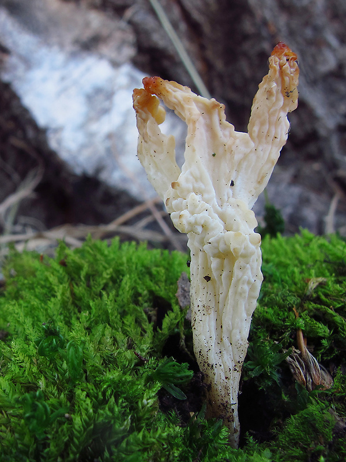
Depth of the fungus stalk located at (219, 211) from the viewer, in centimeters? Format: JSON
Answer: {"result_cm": 7.4}
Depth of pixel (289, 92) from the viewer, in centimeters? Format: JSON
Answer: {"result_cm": 7.6}
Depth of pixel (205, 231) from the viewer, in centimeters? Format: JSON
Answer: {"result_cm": 7.2}
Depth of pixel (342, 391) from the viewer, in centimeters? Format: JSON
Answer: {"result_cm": 7.5}
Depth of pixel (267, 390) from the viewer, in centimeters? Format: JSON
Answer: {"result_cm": 7.7}
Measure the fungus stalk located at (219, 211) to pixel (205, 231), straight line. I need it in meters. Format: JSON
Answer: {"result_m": 0.005}
